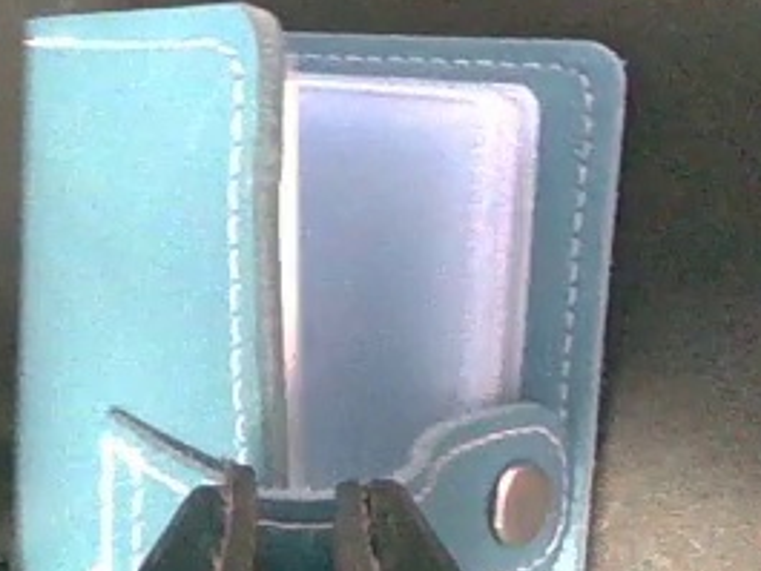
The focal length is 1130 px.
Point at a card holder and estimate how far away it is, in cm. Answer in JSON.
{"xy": [400, 268], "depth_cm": 13.4}
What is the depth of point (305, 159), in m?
0.138
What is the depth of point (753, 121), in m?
0.131
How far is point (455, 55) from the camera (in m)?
0.142
